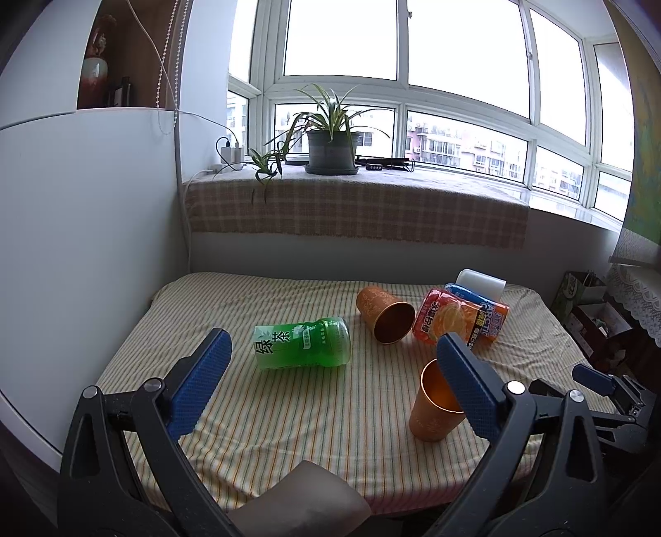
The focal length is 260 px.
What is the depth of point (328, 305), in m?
0.453
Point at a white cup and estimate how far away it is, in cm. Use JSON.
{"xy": [483, 283], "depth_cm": 40.4}
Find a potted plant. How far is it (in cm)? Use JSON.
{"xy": [332, 144], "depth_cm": 59.5}
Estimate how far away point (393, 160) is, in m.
0.881
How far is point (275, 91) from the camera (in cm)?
104.7
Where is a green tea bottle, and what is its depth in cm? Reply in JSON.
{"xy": [303, 345], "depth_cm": 29.2}
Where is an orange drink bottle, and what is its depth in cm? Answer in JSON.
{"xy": [450, 318], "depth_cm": 31.6}
